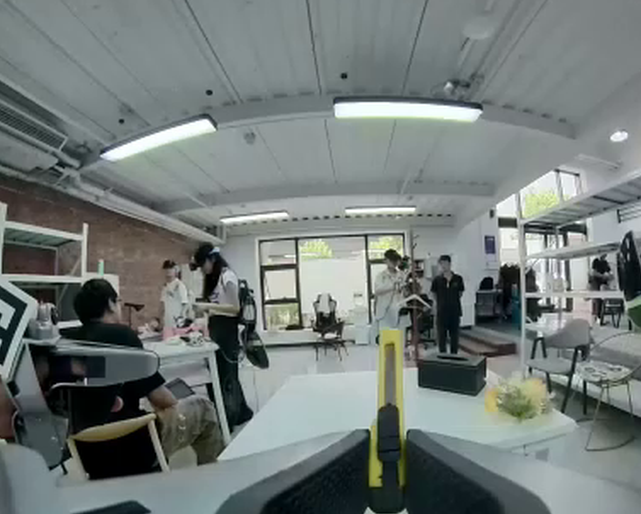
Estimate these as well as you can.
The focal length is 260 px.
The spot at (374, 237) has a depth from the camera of 5.05 metres.
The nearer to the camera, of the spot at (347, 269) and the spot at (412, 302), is the spot at (412, 302).
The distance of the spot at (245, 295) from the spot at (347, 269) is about 3.01 metres.
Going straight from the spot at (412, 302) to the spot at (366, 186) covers 2.30 metres.
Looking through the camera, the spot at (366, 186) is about 4.08 metres away.
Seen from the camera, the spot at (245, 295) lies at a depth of 2.29 metres.
